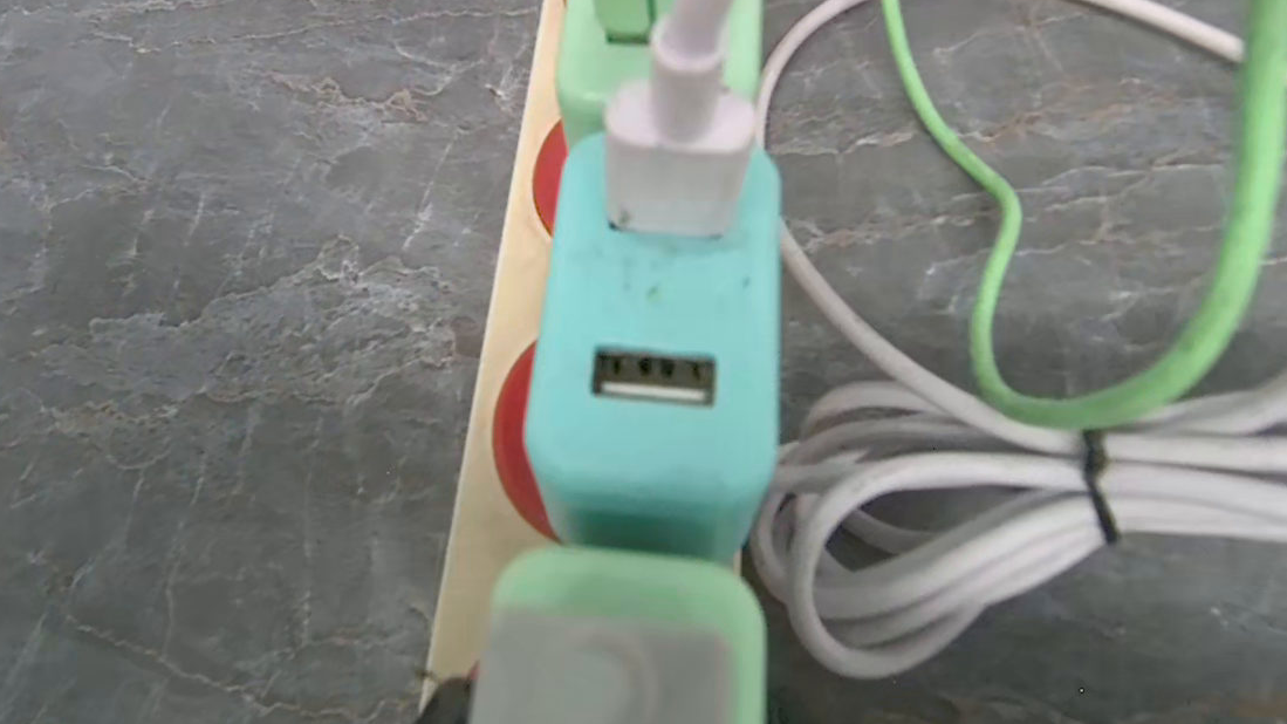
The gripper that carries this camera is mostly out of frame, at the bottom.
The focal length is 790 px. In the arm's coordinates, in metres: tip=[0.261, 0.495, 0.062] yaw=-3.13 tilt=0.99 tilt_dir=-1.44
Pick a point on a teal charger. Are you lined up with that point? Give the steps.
Teal charger: pixel (655, 442)
Going straight down, the gripper lands at: (672, 723)
Error right in the picture: about 0.009 m (measured in the arm's xy plane; from this camera angle, the point appears left of the landing spot)
Error up in the picture: about 0.020 m
Picture right, in the arm's axes = (cos(yaw), sin(yaw)) = (cos(-3.13), sin(-3.13)) = (-1.000, -0.012)
Picture up, in the arm's axes = (-sin(yaw), cos(yaw)) = (0.012, -1.000)
Move = error right * picture right + error up * picture up = 0.009 * (-1.000, -0.012) + 0.020 * (0.012, -1.000) = (-0.009, -0.020) m
New position = tip + move = (0.261, 0.495) + (-0.009, -0.020) = (0.252, 0.475) m
Distance to move = sqrt((-0.009)^2 + (-0.020)^2) = 0.022 m
Lined up (within 0.02 m)? 0.022 >= 0.02, so no
